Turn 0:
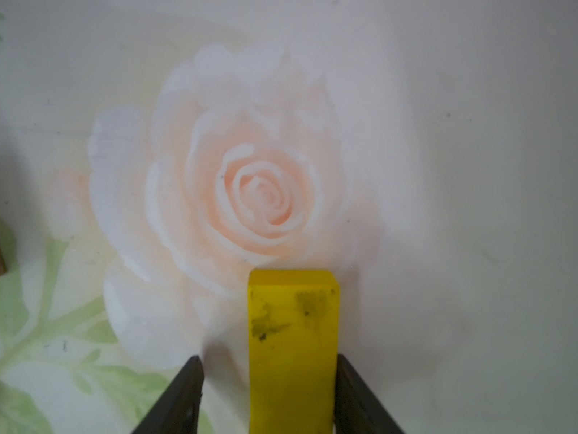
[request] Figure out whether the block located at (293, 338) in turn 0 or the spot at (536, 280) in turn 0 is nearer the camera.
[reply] The block located at (293, 338) in turn 0.
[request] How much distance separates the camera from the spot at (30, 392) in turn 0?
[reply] 91 mm.
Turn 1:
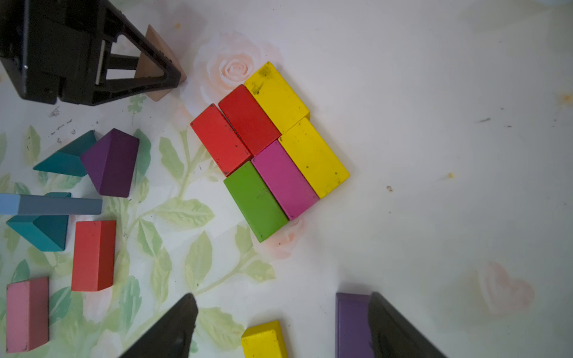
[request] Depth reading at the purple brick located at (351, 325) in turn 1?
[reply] 149 mm.
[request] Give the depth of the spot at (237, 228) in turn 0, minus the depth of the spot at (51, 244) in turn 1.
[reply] -112 mm.
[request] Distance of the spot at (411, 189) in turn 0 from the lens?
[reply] 93 mm.
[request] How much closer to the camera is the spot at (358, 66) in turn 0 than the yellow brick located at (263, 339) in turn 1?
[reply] 71 mm.
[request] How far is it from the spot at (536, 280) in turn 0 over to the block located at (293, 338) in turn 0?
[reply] 97 mm.
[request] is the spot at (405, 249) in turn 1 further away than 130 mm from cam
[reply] Yes.
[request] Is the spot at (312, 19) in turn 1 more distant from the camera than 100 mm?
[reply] Yes.
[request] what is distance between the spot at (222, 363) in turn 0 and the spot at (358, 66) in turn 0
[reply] 116 mm.
